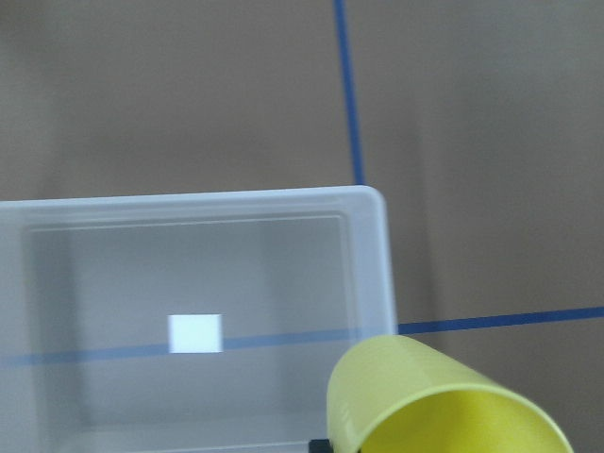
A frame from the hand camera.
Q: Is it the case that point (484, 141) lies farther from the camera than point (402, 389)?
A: Yes
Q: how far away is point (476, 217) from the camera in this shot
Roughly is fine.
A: 419 mm
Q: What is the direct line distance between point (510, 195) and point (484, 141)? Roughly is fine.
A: 58 mm
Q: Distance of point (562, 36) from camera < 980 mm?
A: Yes
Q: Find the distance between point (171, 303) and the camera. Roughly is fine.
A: 400 mm
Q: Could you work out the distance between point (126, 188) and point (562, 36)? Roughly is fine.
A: 442 mm
